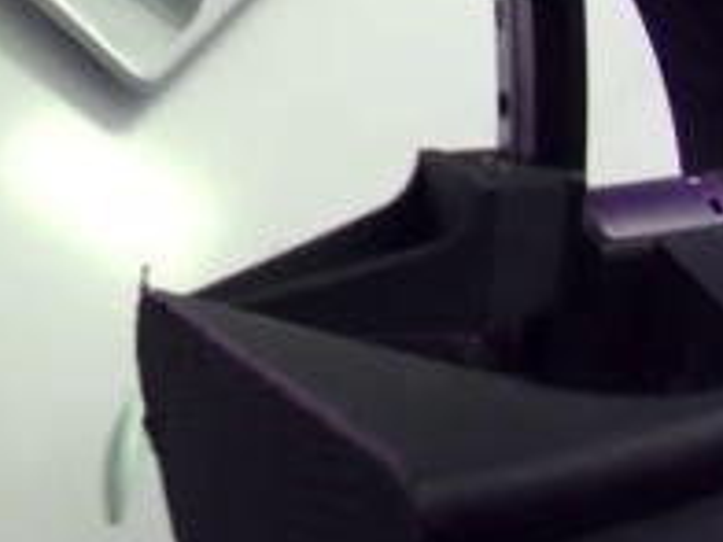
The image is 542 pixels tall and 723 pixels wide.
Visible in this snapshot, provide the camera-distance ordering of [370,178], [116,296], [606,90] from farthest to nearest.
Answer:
[606,90]
[370,178]
[116,296]

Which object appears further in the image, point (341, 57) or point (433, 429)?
point (341, 57)

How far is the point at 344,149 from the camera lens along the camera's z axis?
508 mm

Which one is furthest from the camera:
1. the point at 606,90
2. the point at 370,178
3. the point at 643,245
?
the point at 606,90

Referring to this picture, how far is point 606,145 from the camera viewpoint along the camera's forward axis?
0.629m

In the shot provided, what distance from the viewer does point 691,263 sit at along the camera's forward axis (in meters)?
0.166

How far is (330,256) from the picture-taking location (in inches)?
7.97

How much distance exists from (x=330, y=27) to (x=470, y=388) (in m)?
0.500

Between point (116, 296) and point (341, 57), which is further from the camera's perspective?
point (341, 57)

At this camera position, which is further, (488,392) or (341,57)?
(341,57)

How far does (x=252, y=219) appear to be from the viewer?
1.511 ft

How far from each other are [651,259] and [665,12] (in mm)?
2214

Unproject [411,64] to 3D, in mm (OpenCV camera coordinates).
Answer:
(37, -136, 561)

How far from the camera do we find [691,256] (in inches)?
6.65

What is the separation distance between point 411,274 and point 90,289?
0.271m

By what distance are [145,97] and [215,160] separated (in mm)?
54

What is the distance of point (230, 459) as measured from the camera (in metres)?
0.079

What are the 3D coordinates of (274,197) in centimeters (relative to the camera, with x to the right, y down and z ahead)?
(-4.9, -4.2, 47.2)

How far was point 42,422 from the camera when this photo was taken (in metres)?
0.369

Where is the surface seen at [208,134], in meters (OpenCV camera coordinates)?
(-0.087, -0.078, 0.466)

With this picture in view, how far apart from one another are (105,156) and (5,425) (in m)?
0.156

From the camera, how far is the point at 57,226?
0.403 metres

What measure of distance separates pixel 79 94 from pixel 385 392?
41.4 centimetres
